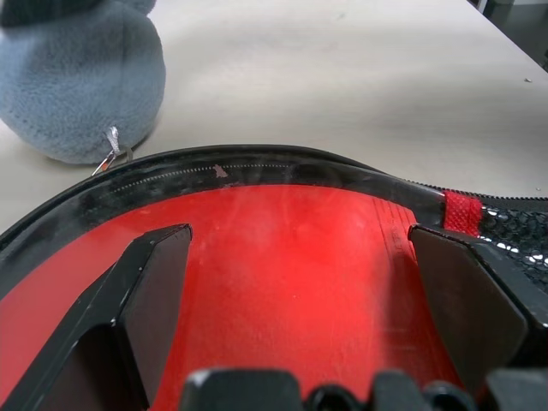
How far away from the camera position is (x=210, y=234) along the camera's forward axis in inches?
4.70

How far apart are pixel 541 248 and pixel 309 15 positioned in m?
0.294

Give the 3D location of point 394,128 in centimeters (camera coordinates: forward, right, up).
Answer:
(18.6, 6.7, 4.4)

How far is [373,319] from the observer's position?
0.096 meters

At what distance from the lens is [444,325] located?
0.083m

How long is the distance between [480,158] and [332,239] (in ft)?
0.342

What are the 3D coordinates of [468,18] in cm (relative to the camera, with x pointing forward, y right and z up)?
(30.6, 18.0, 17.5)

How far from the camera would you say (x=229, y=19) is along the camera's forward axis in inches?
12.65

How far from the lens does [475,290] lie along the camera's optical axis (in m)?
0.071

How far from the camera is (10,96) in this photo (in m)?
0.139

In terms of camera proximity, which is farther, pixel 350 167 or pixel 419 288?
pixel 350 167

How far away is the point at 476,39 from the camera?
0.893 feet

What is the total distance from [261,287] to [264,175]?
51 millimetres

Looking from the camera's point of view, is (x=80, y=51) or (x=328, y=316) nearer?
(x=328, y=316)

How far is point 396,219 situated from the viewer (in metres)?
0.119

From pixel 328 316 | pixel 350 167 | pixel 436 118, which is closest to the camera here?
pixel 328 316

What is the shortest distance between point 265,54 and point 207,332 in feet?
0.736

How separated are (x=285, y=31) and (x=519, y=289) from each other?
11.27 inches

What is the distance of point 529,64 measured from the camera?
0.784ft

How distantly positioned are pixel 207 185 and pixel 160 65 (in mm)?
83

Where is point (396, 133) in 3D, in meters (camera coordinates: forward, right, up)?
(0.184, 0.067, 0.041)

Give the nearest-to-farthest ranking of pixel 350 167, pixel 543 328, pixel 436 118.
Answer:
1. pixel 543 328
2. pixel 350 167
3. pixel 436 118

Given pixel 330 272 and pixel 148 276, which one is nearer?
pixel 148 276
